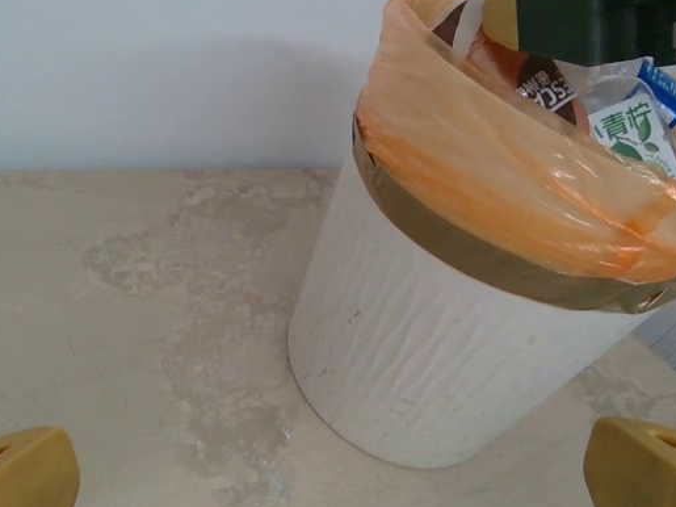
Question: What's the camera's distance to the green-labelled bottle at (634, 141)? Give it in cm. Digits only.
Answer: 27.2

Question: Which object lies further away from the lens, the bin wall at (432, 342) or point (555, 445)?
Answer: point (555, 445)

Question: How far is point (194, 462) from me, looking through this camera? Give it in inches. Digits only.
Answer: 14.4

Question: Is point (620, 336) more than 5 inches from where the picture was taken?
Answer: Yep

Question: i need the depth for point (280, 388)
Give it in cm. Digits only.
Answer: 44.1

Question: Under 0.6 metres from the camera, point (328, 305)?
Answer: Yep

